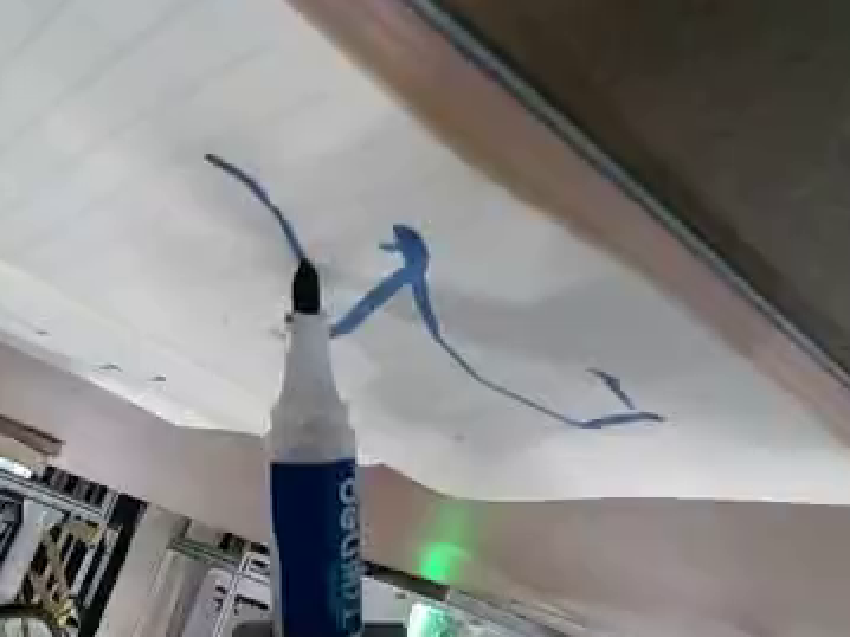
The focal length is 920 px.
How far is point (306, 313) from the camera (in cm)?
13.8
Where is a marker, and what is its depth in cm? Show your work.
Location: (313, 458)
Edges: (271, 477), (357, 474)
Size in the image = √((357 - 271)² + (477 - 474)²) = 86 px
True size ≈ 1.3 cm
Depth = focal length · true size / size in the image = 920 · 1.3 / 86 = 13.9 cm
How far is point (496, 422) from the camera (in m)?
0.184
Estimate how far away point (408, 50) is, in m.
0.090
